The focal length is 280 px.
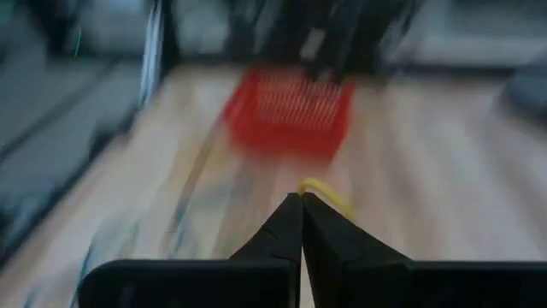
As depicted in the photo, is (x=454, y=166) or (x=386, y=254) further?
(x=454, y=166)

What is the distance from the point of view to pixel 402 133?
402mm

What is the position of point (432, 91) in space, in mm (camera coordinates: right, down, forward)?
(278, -113, 488)

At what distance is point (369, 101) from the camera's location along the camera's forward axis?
1.531ft

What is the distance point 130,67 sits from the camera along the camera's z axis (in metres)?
0.57

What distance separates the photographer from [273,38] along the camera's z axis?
49.0cm

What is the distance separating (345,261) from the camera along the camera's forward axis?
5.9cm

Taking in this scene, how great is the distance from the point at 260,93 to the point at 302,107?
0.216ft

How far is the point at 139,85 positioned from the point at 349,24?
375mm

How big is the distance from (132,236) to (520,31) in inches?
28.52

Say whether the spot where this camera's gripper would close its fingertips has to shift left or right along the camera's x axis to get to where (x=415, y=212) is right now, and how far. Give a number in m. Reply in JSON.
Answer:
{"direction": "right", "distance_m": 0.141}

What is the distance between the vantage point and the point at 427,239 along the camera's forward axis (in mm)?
273

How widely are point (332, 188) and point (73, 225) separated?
0.28 meters

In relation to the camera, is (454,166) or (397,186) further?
(454,166)

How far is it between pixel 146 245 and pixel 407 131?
368mm

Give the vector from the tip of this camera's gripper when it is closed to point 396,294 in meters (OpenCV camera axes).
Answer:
(0.007, 0.001, -0.070)

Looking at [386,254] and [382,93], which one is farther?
[382,93]

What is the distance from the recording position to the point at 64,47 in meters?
0.56

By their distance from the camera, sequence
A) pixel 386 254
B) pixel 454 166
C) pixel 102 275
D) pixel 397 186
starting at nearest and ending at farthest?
pixel 102 275, pixel 386 254, pixel 397 186, pixel 454 166

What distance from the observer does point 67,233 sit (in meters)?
0.28

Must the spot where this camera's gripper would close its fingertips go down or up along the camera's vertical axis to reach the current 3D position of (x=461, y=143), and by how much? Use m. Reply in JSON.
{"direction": "up", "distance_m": 0.036}

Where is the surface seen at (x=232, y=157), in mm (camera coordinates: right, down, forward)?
(-57, 2, 366)

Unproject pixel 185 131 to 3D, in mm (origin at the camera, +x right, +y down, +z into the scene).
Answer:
(-133, -37, 411)

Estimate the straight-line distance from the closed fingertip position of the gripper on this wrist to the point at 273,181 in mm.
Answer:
225

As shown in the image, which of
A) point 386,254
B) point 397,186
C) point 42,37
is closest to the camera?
point 386,254

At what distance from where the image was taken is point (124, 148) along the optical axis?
382 millimetres

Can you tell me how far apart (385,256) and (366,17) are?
1.640 feet
